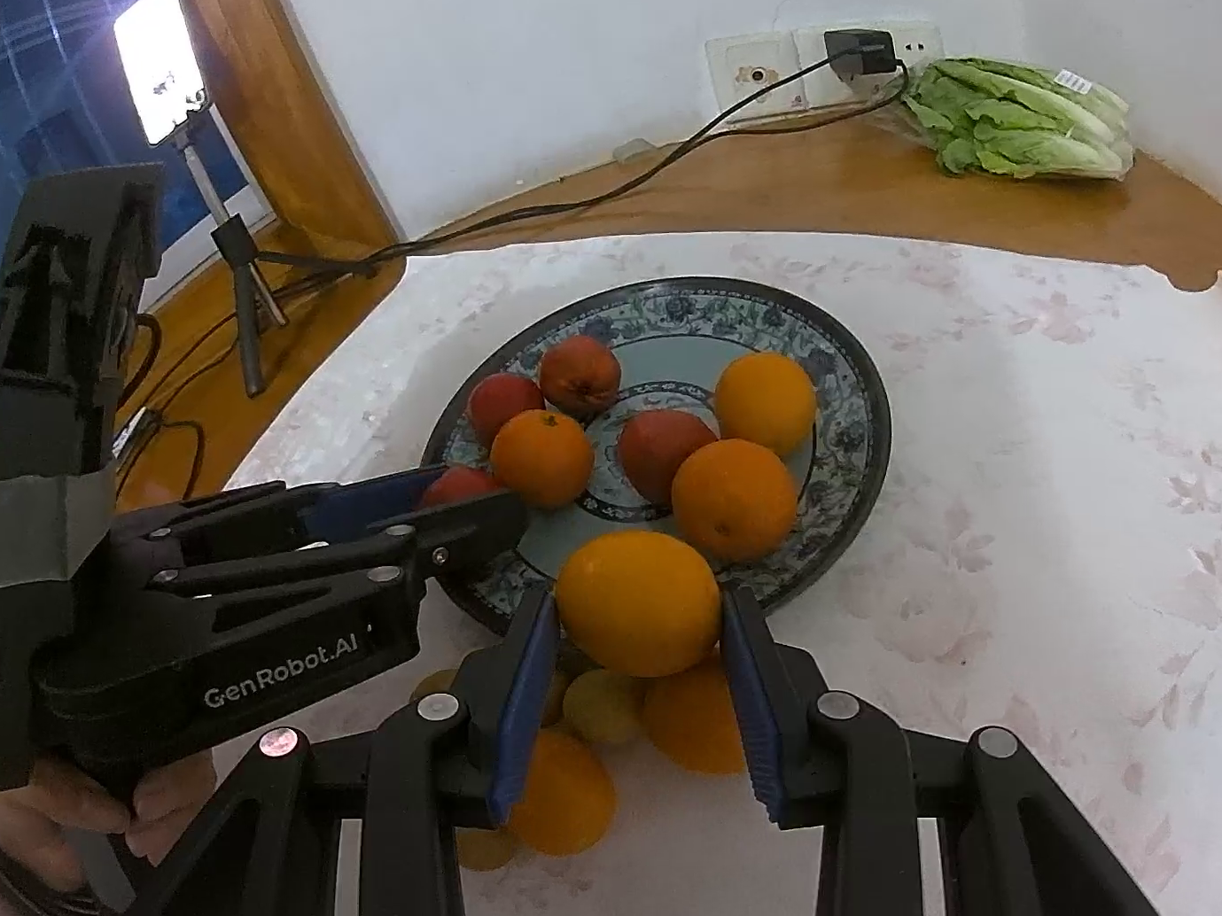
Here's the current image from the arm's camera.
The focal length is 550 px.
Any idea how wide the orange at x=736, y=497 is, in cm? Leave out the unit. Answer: 3.5
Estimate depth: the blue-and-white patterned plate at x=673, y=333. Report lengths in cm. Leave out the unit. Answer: 24.0
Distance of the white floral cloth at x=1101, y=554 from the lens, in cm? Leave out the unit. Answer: 12.9
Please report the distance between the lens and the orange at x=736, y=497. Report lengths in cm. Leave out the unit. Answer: 14.5
